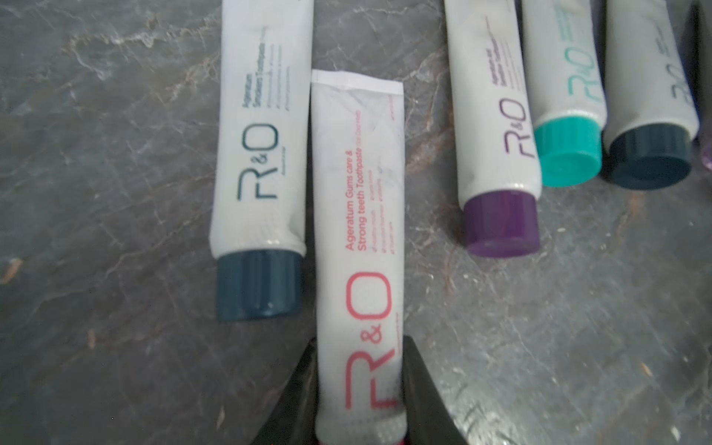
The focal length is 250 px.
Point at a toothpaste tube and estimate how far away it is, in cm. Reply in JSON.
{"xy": [358, 231], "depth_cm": 8.5}
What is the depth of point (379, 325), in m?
0.078
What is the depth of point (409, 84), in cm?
13.4
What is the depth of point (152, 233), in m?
0.101
